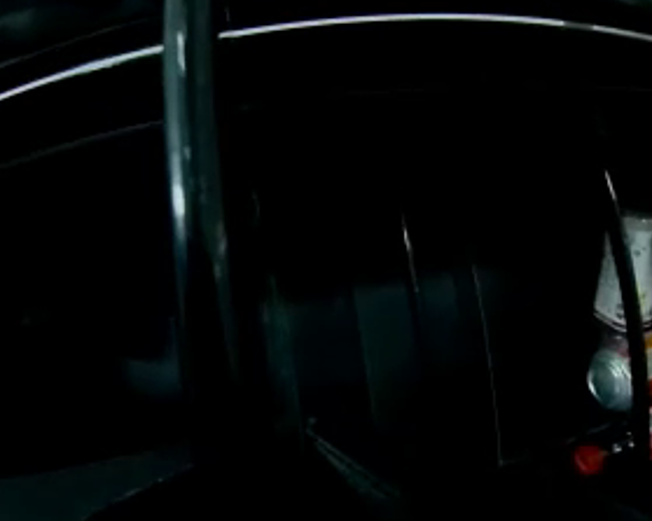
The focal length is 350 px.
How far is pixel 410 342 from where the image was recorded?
1.244 ft

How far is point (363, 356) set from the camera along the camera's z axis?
0.376m

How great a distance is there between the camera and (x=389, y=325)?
38.0cm

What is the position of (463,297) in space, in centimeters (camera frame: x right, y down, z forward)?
(15.5, 4.2, 38.4)

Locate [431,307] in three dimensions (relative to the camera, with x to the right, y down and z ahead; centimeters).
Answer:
(11.6, 5.2, 38.3)

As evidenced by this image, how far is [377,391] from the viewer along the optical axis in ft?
1.222

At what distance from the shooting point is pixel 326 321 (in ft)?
1.243

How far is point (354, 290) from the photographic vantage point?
38.1 centimetres

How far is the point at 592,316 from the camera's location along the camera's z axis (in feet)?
1.189

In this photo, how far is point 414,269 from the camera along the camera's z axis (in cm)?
38.5

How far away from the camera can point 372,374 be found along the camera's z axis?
37.4 centimetres
